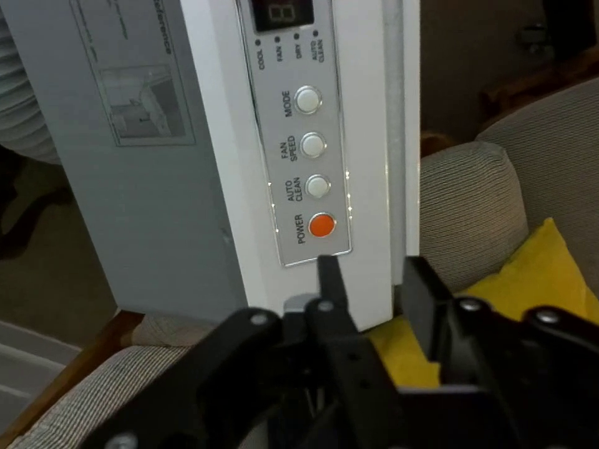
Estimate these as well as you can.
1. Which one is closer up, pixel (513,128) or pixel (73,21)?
pixel (73,21)
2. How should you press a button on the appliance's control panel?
Gently, with one closed fingertip.
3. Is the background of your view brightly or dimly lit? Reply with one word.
Dimly
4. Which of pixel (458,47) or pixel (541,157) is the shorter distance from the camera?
pixel (541,157)
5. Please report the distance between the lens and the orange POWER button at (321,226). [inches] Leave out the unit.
11
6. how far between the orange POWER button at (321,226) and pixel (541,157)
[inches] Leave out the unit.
22
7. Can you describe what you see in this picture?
A white appliance with a panel of labelled buttons sits near a striped cushioned seat and a yellow cushion, with my black gripper in front of it.
